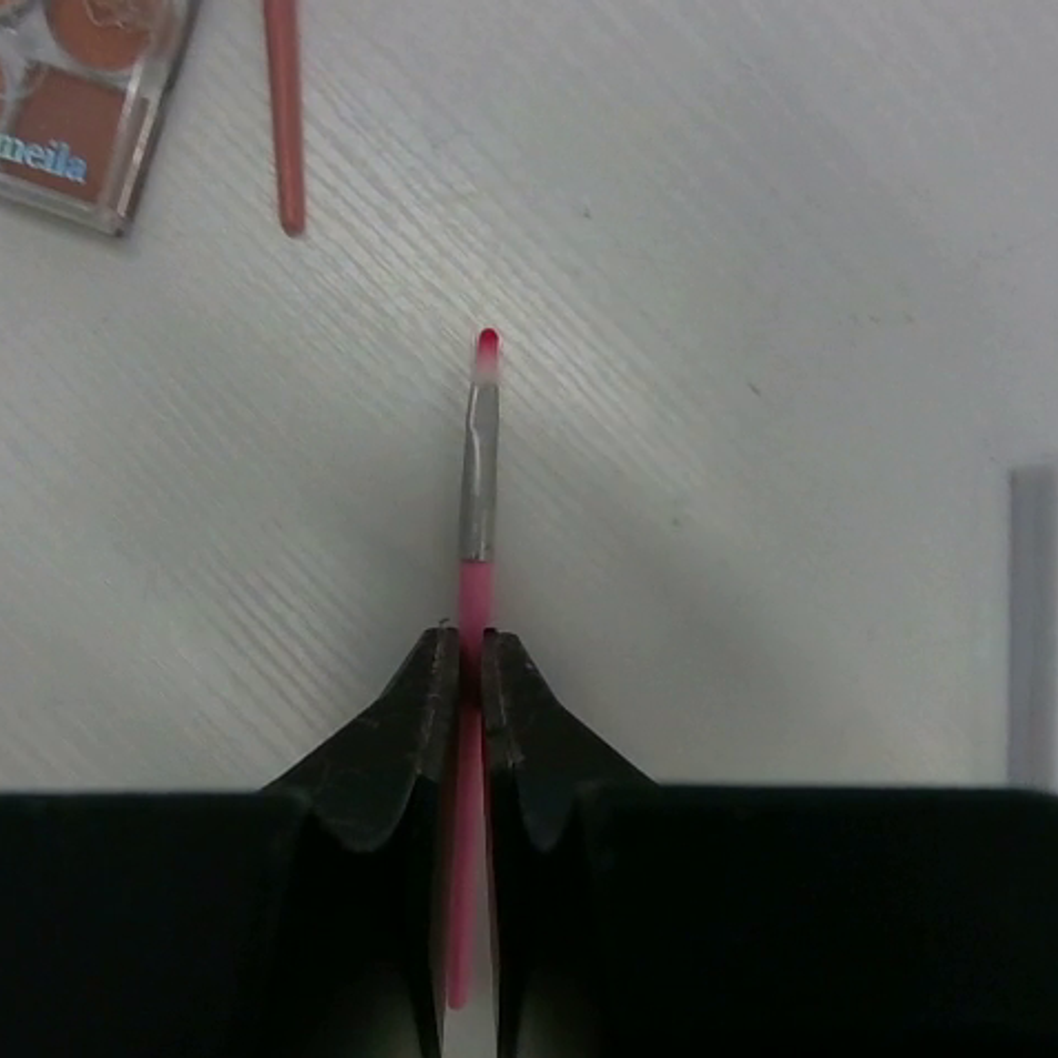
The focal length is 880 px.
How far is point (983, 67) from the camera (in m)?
0.15
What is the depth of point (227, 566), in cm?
15.0
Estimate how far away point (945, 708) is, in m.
0.15
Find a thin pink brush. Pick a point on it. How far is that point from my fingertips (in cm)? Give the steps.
Where the fingertips would meet: pixel (469, 651), depth ≈ 14.9 cm
Thin pink brush: pixel (484, 400), depth ≈ 14.9 cm
Forward = object depth - fingertip depth = 14.9 - 14.9 = 0.0 cm
Right of the fingertips ≈ 0.3 cm
Down from the fingertips ≈ -4.3 cm
Distance = sqrt(forward^2 + right^2 + down^2) = sqrt(0.0^2 + 0.3^2 + (-4.3)^2) = 4.3 cm
